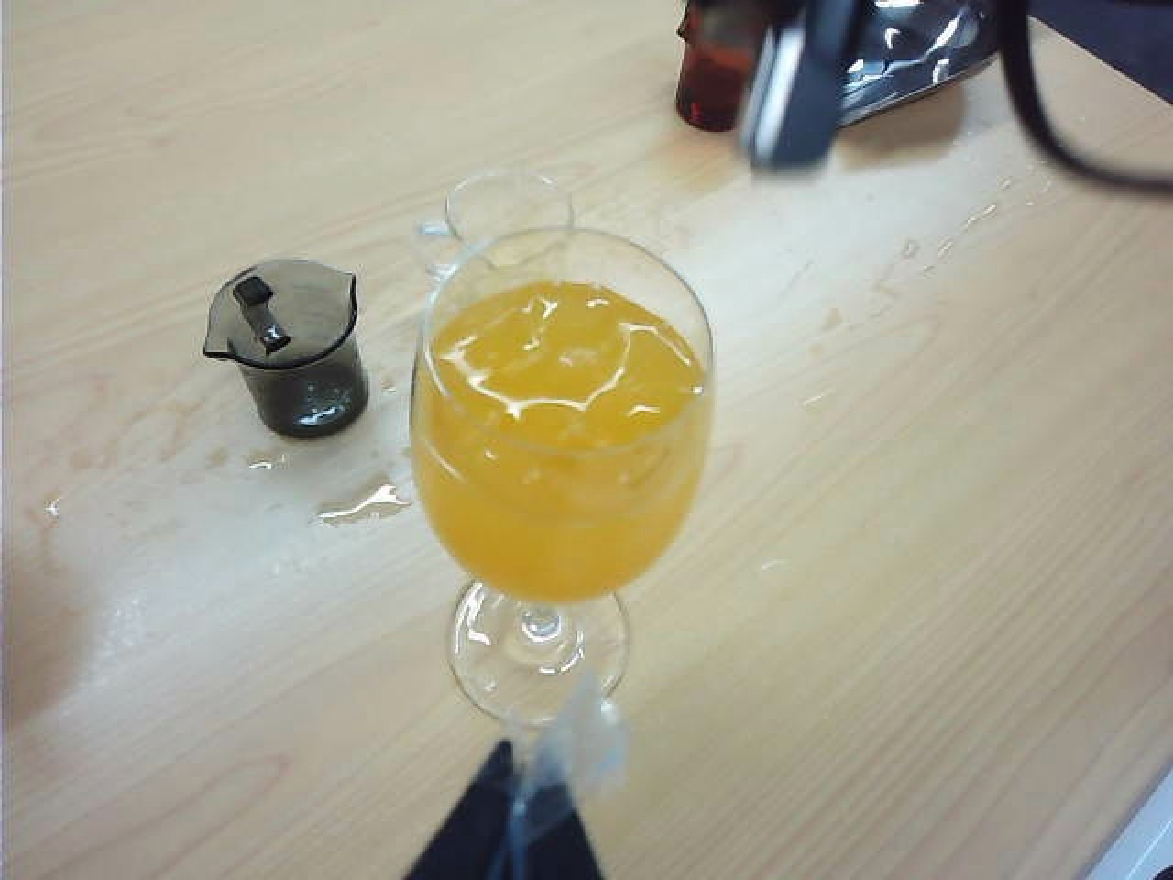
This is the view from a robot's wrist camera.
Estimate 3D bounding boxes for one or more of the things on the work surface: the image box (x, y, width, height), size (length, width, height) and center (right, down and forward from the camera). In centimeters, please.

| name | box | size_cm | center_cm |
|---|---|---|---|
| clear glass cup | [411, 227, 302, 497] | [7.1, 7.0, 19.7] | [-1.2, 3.3, 26.5] |
| black glass cup | [203, 260, 165, 178] | [6.1, 5.9, 6.1] | [-13.1, -3.9, 38.0] |

